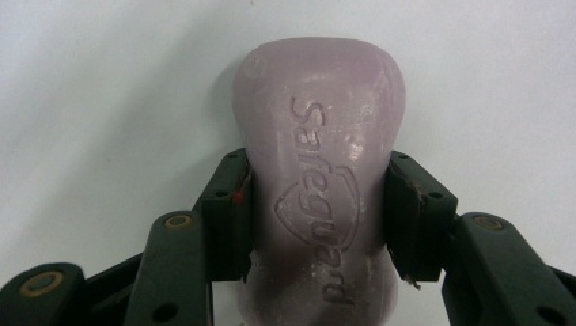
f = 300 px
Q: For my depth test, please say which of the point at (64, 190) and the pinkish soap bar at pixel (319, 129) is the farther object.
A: point at (64, 190)
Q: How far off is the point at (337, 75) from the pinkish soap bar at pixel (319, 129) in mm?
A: 13
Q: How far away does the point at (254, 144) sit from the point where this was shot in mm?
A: 73
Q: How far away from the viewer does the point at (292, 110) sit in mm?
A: 68
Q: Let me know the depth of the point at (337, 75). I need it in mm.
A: 68
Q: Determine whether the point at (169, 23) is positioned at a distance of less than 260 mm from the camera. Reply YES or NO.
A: YES
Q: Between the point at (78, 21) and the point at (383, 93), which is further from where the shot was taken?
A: point at (78, 21)
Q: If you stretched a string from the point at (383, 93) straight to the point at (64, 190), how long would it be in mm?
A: 117
